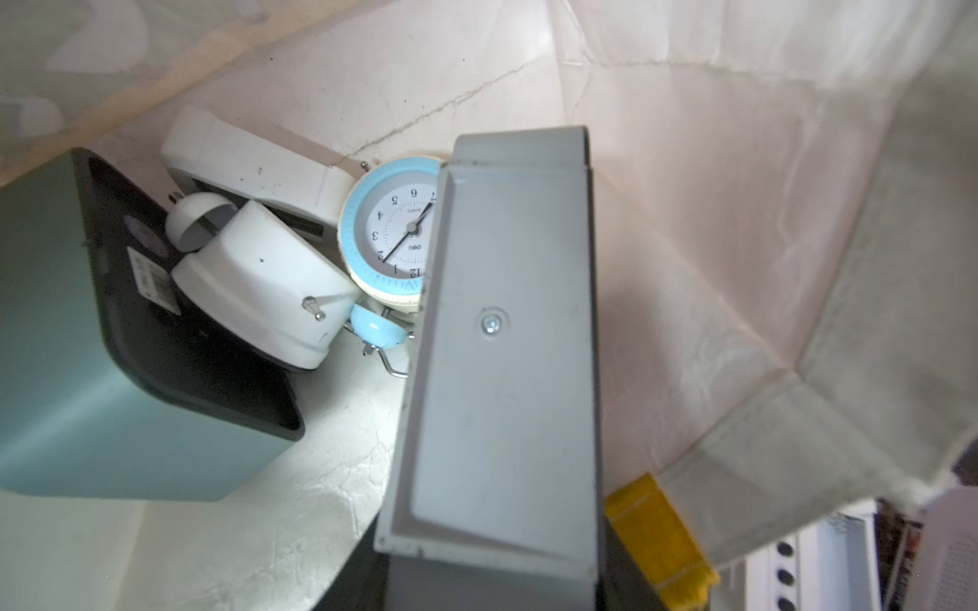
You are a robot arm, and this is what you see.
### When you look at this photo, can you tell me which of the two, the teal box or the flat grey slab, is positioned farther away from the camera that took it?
the teal box

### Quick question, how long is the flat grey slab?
9.9cm

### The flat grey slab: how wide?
4.0cm

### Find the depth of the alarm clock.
19.1cm

